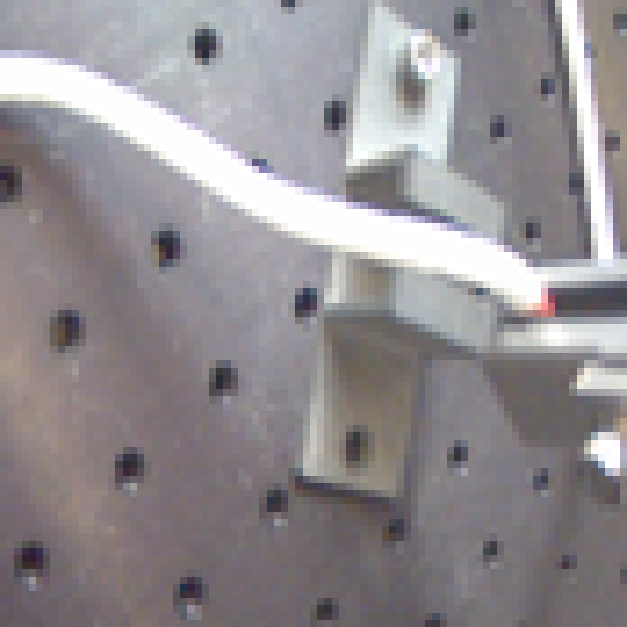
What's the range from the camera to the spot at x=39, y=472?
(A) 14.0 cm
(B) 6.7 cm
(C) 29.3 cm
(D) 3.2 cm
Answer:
(A) 14.0 cm
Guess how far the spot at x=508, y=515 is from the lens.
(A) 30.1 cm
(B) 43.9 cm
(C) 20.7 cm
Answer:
(C) 20.7 cm
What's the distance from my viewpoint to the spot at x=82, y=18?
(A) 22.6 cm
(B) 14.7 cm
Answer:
(B) 14.7 cm
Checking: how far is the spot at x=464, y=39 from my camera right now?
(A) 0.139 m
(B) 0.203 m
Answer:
(B) 0.203 m
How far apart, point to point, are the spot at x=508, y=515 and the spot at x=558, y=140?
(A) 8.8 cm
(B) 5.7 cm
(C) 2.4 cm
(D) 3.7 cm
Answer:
(A) 8.8 cm
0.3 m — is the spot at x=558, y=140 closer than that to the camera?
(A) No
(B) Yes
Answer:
(B) Yes
